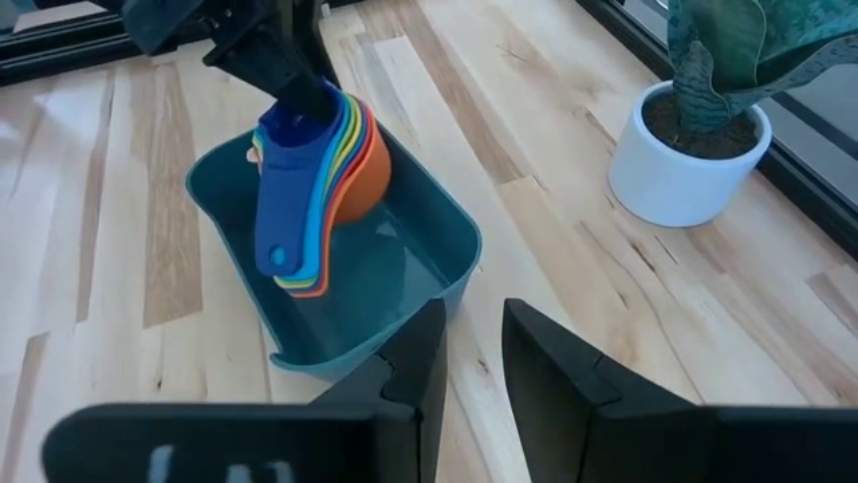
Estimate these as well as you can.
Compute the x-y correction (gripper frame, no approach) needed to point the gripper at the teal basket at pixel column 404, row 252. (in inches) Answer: To line the gripper up with the teal basket at pixel column 404, row 252 in its own frame, it should move 1.4 inches left and 3.0 inches down.
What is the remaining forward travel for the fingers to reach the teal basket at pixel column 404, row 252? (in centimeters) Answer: The gripper's remaining advance to be level with the teal basket at pixel column 404, row 252 is 23.9 centimeters.
